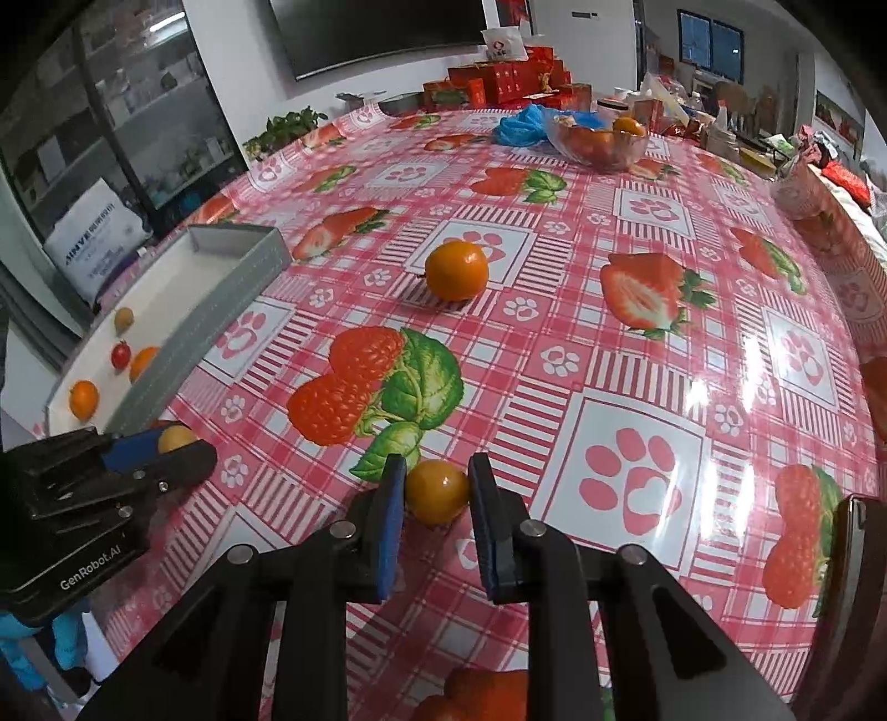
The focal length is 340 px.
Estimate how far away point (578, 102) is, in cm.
189.9
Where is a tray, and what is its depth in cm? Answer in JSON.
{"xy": [195, 289], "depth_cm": 27.2}
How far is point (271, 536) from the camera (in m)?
0.13
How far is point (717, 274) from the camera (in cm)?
17.6
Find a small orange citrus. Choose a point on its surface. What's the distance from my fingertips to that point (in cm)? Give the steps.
Where the fingertips would meet: at (437, 472), depth ≈ 12.9 cm
Small orange citrus: at (457, 271), depth ≈ 17.3 cm
Forward = object depth - fingertip depth = 17.3 - 12.9 = 4.4 cm
Right of the fingertips ≈ 1.1 cm
Down from the fingertips ≈ -9.3 cm
Distance = sqrt(forward^2 + right^2 + down^2) = sqrt(4.4^2 + 1.1^2 + (-9.3)^2) = 10.3 cm
